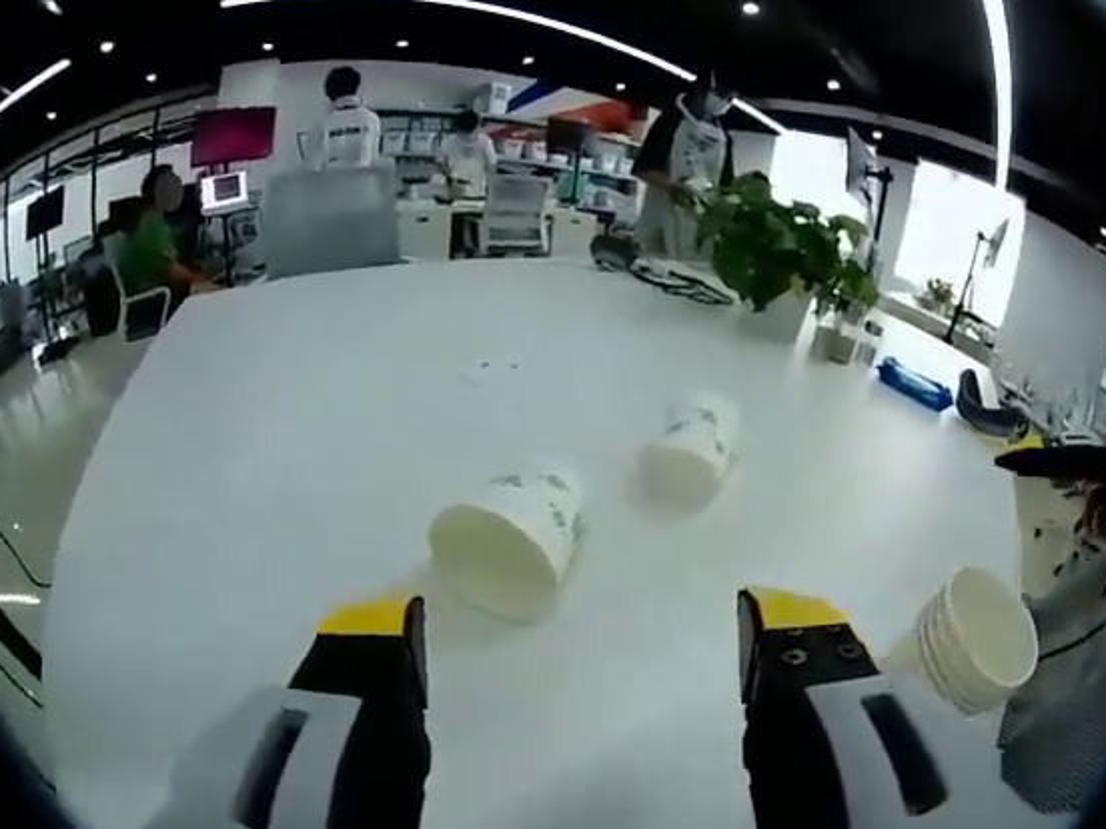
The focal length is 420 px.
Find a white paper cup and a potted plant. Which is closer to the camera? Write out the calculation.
White paper cup: pixel (503, 545), depth ≈ 18.9 cm
Potted plant: pixel (780, 255), depth ≈ 64.9 cm
Depths: 18.9 < 64.9
Answer: white paper cup
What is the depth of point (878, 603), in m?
0.228
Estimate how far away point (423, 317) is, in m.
0.597
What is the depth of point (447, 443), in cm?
34.4
